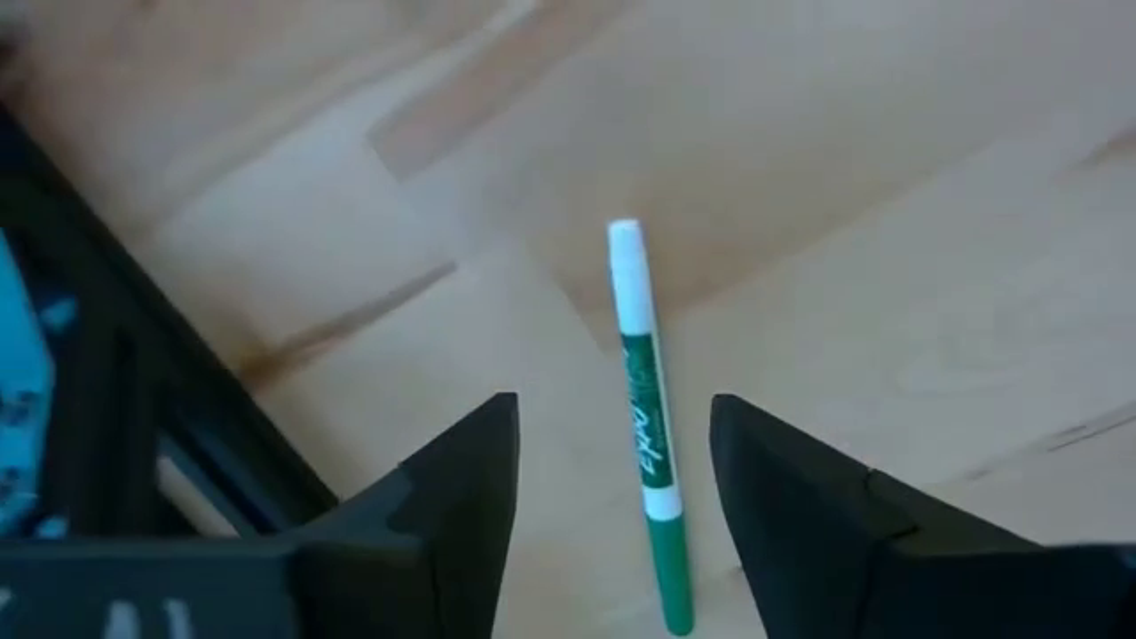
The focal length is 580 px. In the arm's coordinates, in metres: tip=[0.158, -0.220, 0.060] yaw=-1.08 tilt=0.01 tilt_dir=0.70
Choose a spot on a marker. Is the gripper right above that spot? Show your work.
Marker: at (625, 233)
Where the gripper would land: (608, 320)
Gap right in the image ≈ 0.004 m
Gap up in the image ≈ 0.026 m
Image right, in the arm's axes = (cos(yaw), sin(yaw)) = (cos(-1.08), sin(-1.08)) = (0.471, -0.882)
Image up, in the arm's axes = (-sin(yaw), cos(yaw)) = (0.882, 0.471)
Move = gap right * image right + gap up * image up = 0.004 * (0.471, -0.882) + 0.026 * (0.882, 0.471) = (0.025, 0.009) m
Goal = tip + move = (0.158, -0.220) + (0.025, 0.009) = (0.183, -0.211) m
Distance to move = sqrt(0.025^2 + 0.009^2) = 0.027 m
Lined up (within 0.02 m)? 0.027 >= 0.02, so no
